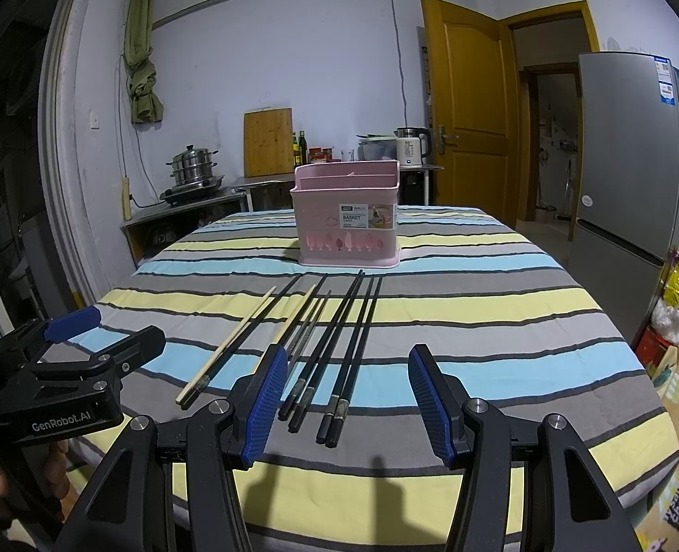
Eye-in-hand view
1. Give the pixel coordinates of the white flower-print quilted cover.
white flower-print quilted cover not visible
2. Where in the image do you see a pink plastic basket, and how far from the camera (in meters)?
<347, 219>, 0.37 m
